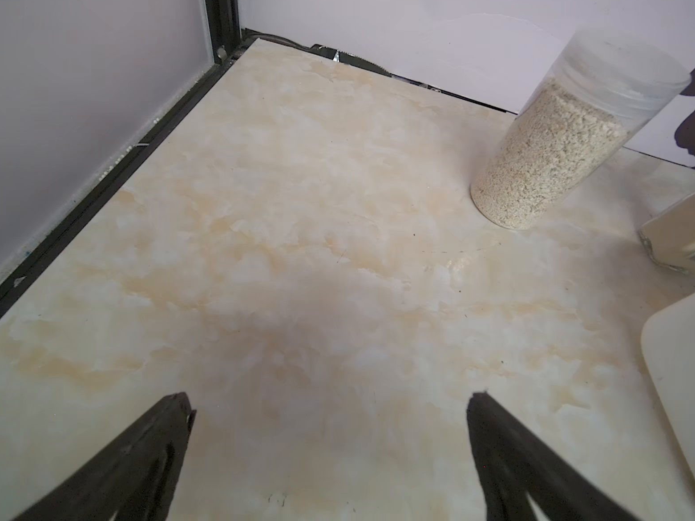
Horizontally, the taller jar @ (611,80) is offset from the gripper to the right.
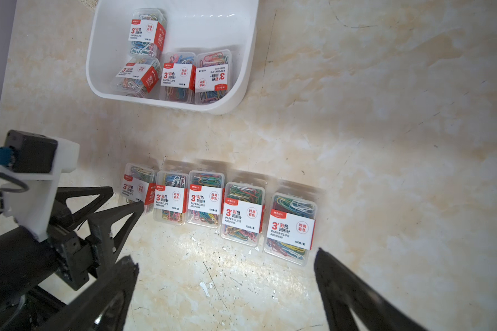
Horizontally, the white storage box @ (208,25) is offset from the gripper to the left.
